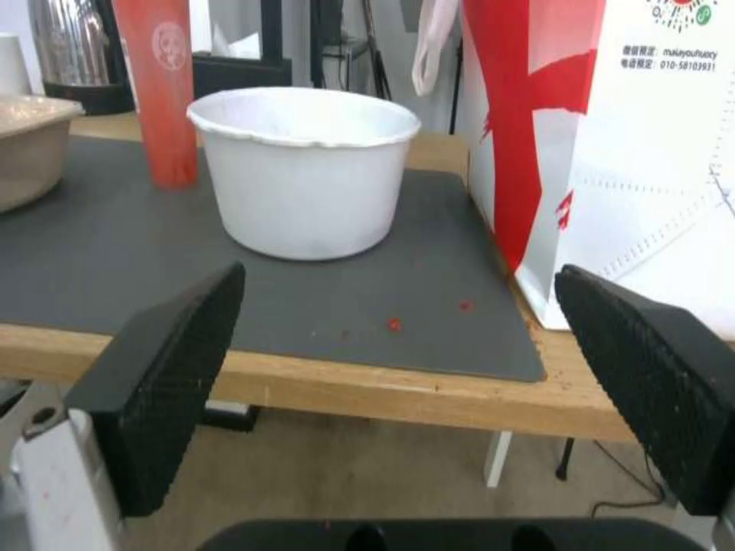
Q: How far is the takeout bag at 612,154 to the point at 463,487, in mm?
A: 1107 mm
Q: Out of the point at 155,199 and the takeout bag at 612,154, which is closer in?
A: The takeout bag at 612,154
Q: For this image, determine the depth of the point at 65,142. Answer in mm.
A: 420 mm
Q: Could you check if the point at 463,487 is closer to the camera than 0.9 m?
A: No
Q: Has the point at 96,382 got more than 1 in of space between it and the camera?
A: Yes
